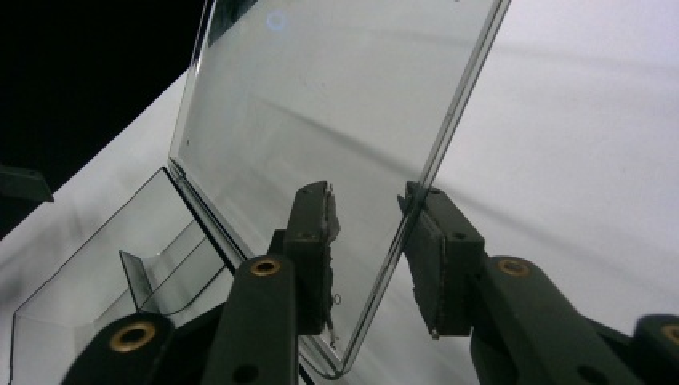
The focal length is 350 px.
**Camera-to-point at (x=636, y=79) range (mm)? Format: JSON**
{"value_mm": 156}

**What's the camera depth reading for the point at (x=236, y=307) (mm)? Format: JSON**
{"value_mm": 60}

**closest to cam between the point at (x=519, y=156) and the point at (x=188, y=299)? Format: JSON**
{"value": "point at (x=519, y=156)"}

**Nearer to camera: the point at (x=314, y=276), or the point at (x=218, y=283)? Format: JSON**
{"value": "point at (x=314, y=276)"}

